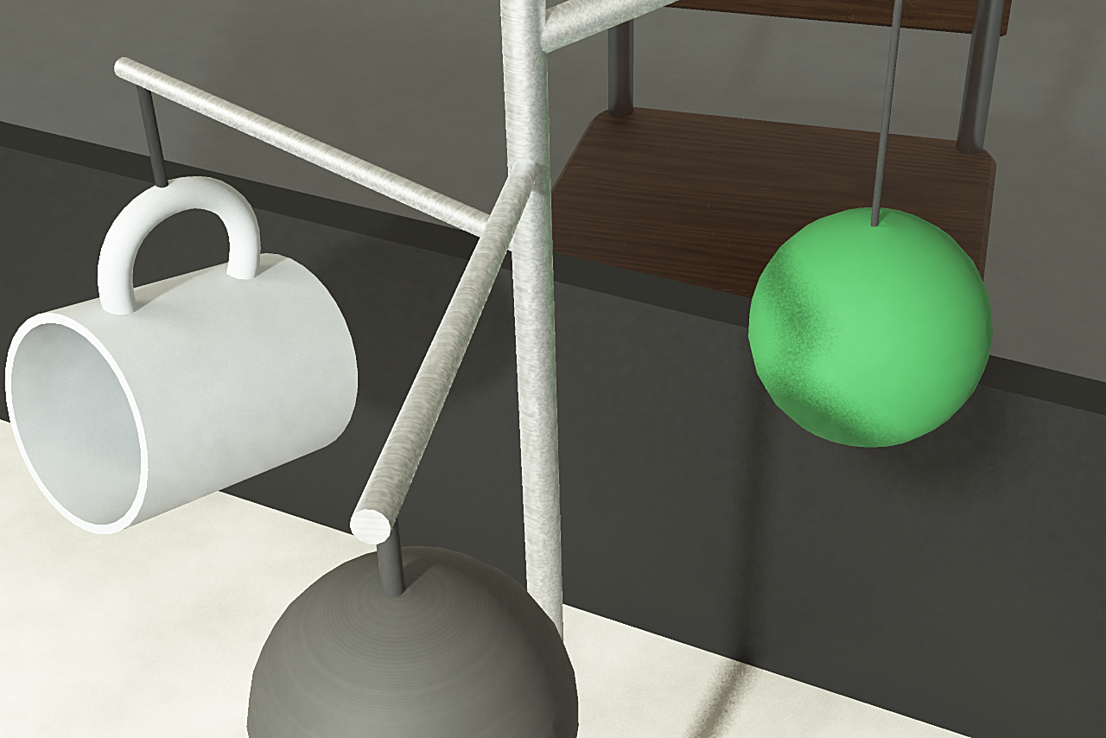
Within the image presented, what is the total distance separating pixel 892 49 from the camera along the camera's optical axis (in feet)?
1.28

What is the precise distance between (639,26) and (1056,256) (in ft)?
3.45

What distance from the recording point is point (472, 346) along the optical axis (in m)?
0.67

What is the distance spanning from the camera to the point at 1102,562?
23.02 inches

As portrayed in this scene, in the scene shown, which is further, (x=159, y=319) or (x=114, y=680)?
(x=114, y=680)

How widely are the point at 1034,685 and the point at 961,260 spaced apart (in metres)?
0.28

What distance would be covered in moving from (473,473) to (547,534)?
0.942ft

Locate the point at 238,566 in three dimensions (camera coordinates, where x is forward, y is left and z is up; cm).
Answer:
(76.1, 15.2, -9.6)

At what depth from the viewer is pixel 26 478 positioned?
2.688 feet

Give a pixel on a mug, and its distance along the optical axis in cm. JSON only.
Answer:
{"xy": [183, 369], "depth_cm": 46.6}

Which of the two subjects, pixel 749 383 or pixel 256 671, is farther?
pixel 749 383

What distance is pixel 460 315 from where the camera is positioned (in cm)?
28.8

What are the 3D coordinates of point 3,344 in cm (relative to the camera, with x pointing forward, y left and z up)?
(82.2, 28.8, 1.3)

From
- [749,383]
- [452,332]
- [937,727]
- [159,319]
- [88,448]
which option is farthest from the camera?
[937,727]

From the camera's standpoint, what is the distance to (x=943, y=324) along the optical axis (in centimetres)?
40.8

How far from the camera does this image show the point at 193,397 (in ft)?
1.53

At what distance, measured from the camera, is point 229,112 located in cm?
42.7

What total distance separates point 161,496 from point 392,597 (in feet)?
0.79
